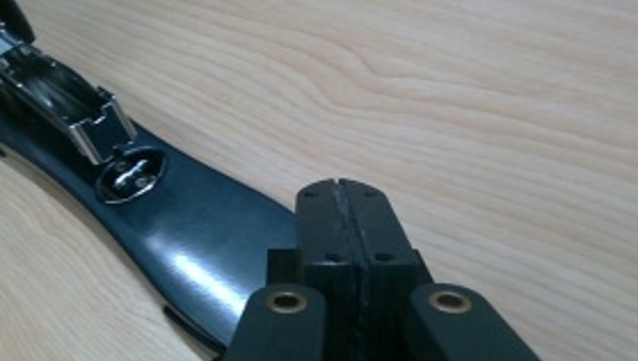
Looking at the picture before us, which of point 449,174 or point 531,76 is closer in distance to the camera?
point 449,174

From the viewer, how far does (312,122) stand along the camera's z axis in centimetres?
20.9

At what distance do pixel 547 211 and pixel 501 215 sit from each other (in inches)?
0.56

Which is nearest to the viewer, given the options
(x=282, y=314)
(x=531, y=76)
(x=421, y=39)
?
(x=282, y=314)

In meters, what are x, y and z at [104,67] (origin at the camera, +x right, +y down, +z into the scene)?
(-0.116, -0.061, 0.262)

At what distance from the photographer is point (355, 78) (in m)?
0.224

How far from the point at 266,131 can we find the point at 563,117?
0.378 ft

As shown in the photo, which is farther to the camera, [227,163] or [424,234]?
[227,163]

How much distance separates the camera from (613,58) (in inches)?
8.18

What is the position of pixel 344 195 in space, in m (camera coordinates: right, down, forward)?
(0.005, 0.003, 0.097)

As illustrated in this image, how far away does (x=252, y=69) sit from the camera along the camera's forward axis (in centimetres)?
24.0

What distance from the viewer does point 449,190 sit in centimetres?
17.5

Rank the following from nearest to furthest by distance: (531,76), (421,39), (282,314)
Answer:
(282,314) → (531,76) → (421,39)

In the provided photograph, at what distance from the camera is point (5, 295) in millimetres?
171

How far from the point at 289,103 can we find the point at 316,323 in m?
0.164

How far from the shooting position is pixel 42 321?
162 millimetres

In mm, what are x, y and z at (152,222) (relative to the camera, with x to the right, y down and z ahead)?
(-57, 14, 166)

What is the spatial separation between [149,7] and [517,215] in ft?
0.803

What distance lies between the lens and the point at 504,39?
0.744 ft

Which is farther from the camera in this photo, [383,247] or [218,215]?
[218,215]

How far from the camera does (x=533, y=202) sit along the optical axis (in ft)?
0.548

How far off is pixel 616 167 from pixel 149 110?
192 mm

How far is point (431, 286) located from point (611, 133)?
0.476ft
